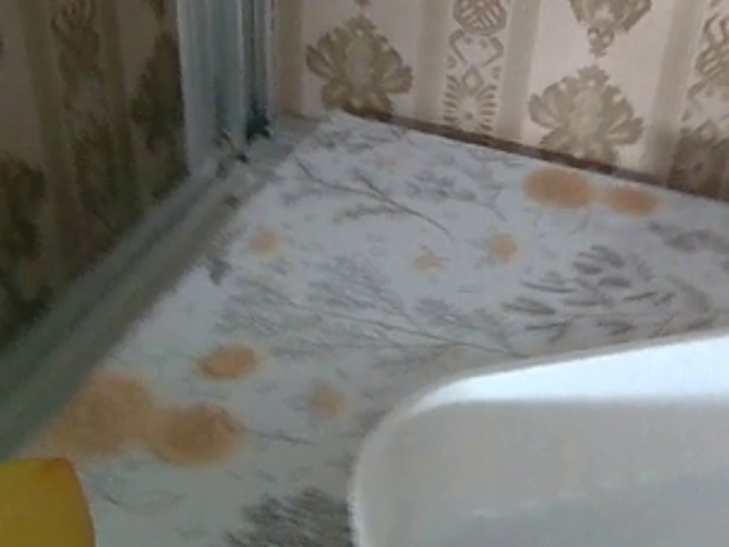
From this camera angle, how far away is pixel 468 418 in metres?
0.317

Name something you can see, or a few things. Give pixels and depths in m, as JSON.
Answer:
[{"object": "white tub", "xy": [718, 517], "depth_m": 0.343}]

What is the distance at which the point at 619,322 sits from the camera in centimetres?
43.1

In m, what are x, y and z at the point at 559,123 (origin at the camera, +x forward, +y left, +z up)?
(0.538, -0.115, 0.088)

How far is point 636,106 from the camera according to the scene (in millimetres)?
513

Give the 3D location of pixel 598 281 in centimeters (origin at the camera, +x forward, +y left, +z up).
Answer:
(45.3, -11.5, -0.5)

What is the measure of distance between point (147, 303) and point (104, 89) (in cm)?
12.5

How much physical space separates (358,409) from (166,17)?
0.264 meters

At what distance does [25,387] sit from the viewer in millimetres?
422

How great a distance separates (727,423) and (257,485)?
0.583ft

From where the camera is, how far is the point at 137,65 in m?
0.518

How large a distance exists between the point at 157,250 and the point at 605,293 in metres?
0.224

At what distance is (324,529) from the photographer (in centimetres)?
34.7

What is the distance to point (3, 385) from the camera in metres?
0.441

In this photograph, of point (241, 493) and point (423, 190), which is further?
point (423, 190)

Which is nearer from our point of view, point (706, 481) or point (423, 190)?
point (706, 481)

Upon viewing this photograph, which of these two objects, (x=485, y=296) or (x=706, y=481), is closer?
(x=706, y=481)

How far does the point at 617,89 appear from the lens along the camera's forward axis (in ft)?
1.679
